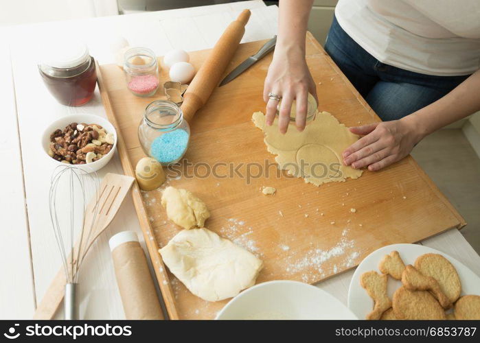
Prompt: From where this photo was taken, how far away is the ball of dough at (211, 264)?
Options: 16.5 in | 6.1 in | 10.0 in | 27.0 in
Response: 27.0 in

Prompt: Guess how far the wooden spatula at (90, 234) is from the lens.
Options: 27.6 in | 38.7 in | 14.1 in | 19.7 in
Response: 27.6 in

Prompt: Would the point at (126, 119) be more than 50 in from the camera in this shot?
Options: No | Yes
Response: No

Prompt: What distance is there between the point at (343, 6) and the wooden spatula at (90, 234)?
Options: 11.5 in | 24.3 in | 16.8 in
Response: 24.3 in

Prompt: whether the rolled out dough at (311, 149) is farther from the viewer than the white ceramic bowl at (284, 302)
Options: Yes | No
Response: Yes

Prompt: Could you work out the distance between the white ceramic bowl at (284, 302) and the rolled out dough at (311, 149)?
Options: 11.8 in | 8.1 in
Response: 11.8 in

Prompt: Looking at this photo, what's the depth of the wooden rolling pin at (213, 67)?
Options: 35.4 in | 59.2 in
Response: 35.4 in

